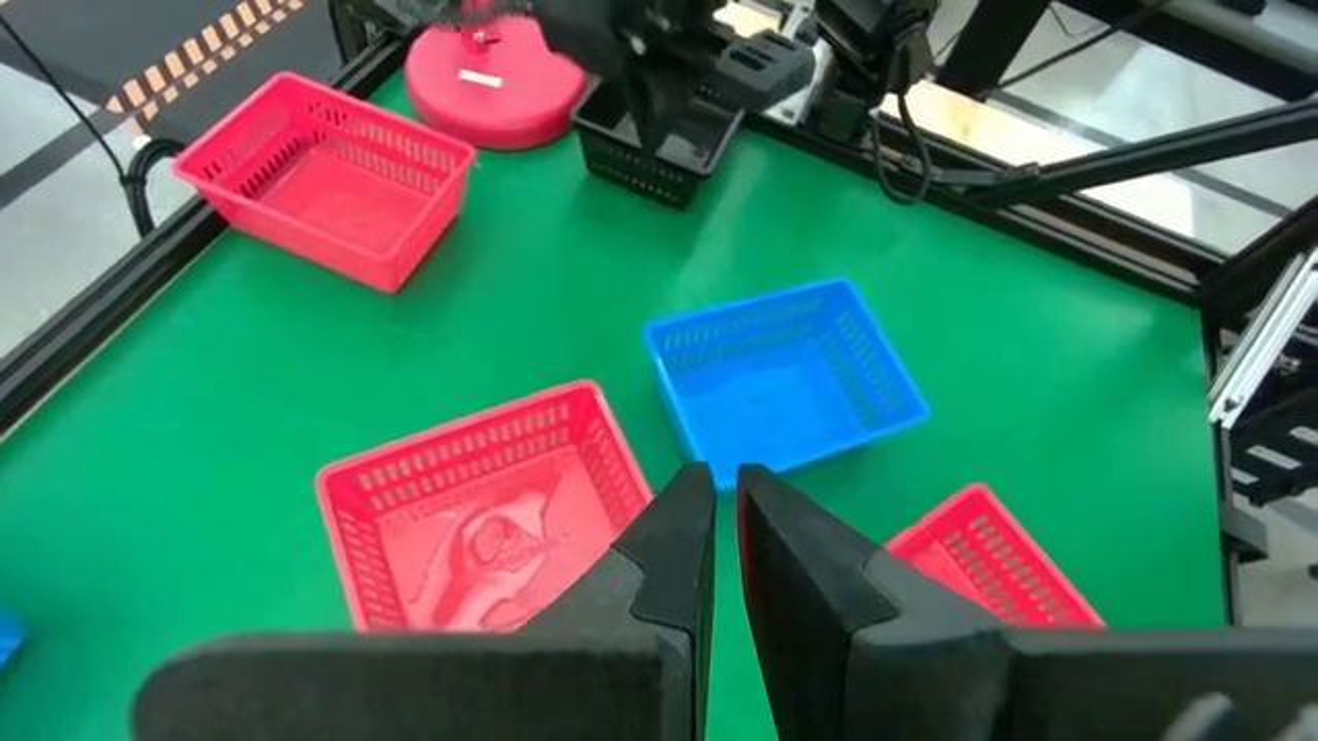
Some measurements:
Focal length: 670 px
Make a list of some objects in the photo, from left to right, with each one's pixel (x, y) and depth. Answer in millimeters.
1. pink plastic basket: [359, 190]; 482 mm
2. pink plastic basket: [480, 521]; 383 mm
3. red round container: [499, 85]; 534 mm
4. blue plastic basket: [793, 377]; 468 mm
5. pink plastic basket: [970, 544]; 406 mm

